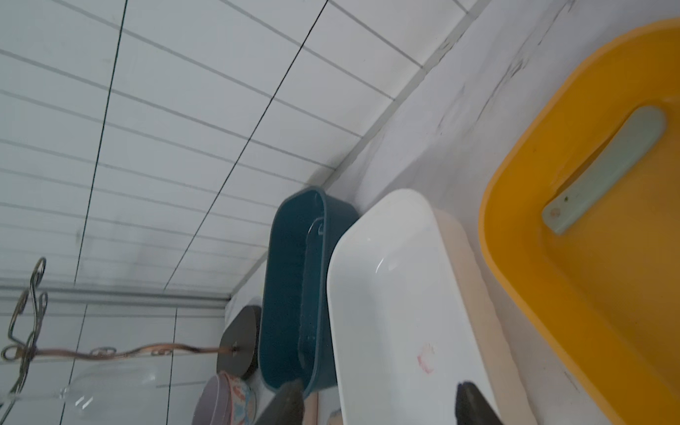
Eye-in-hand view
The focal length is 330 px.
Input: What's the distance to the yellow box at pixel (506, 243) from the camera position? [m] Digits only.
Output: 0.218
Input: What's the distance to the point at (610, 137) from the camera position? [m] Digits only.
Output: 0.207
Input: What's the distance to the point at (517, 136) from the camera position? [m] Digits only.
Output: 0.279
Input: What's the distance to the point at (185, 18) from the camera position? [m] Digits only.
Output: 0.361
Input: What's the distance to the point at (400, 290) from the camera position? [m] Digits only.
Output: 0.364
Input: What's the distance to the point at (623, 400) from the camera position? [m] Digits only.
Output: 0.148
